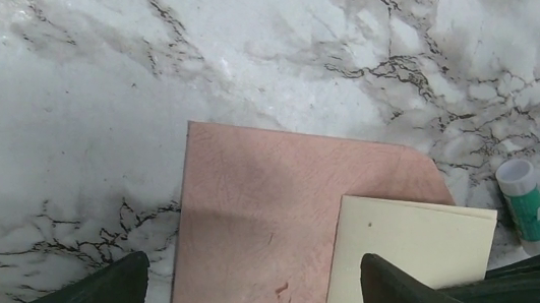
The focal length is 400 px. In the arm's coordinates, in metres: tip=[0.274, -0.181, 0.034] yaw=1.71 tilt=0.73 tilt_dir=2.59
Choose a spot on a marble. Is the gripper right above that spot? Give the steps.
Marble: at (80, 65)
Where the gripper would land: (228, 242)
Gap right in the image ≈ -0.047 m
Gap up in the image ≈ 0.070 m
Image right, in the arm's axes = (cos(yaw), sin(yaw)) = (cos(1.71), sin(1.71)) = (-0.139, 0.990)
Image up, in the arm's axes = (-sin(yaw), cos(yaw)) = (-0.990, -0.139)
Move = gap right × image right + gap up × image up = -0.047 × (-0.139, 0.990) + 0.070 × (-0.990, -0.139) = (-0.063, -0.056) m
Target = tip + move = (0.274, -0.181) + (-0.063, -0.056) = (0.211, -0.237) m
Length of the move = √((-0.063)² + (-0.056)²) = 0.084 m
Lined up (within 0.02 m)? 0.084 ≥ 0.02, so no
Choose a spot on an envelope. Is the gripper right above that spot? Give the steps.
Envelope: at (263, 191)
Where the gripper would land: (228, 242)
Gap right in the image ≈ 0.017 m
Gap up in the image ≈ 0.020 m
Image right, in the arm's axes = (cos(yaw), sin(yaw)) = (cos(1.71), sin(1.71)) = (-0.139, 0.990)
Image up, in the arm's axes = (-sin(yaw), cos(yaw)) = (-0.990, -0.139)
Move = gap right × image right + gap up × image up = 0.017 × (-0.139, 0.990) + 0.020 × (-0.990, -0.139) = (-0.022, 0.014) m
Target = tip + move = (0.274, -0.181) + (-0.022, 0.014) = (0.252, -0.167) m
Length of the move = √((-0.022)² + 0.014²) = 0.026 m
Lined up (within 0.02 m)? 0.026 ≥ 0.02, so no
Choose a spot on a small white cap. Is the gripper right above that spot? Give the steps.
Small white cap: at (515, 176)
Where the gripper would land: (228, 242)
Gap right in the image ≈ 0.179 m
Gap up in the image ≈ 0.010 m
Image right, in the arm's axes = (cos(yaw), sin(yaw)) = (cos(1.71), sin(1.71)) = (-0.139, 0.990)
Image up, in the arm's axes = (-sin(yaw), cos(yaw)) = (-0.990, -0.139)
Move = gap right × image right + gap up × image up = 0.179 × (-0.139, 0.990) + 0.010 × (-0.990, -0.139) = (-0.035, 0.176) m
Target = tip + move = (0.274, -0.181) + (-0.035, 0.176) = (0.239, -0.005) m
Length of the move = √((-0.035)² + 0.176²) = 0.179 m
Lined up (within 0.02 m)? 0.179 ≥ 0.02, so no
